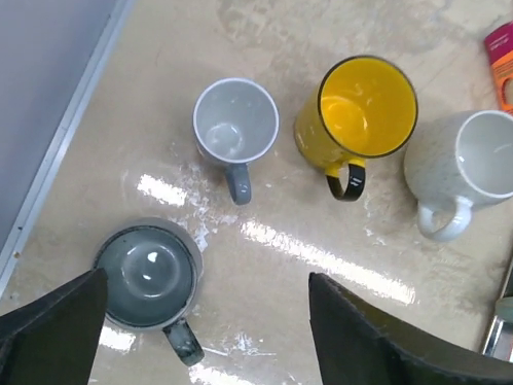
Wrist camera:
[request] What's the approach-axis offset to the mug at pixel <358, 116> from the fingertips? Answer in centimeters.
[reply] The approach-axis offset between the TCP and the mug at pixel <358, 116> is 26.6 cm.
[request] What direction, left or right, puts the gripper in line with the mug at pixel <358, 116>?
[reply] Horizontally, the mug at pixel <358, 116> is offset from the gripper to the right.
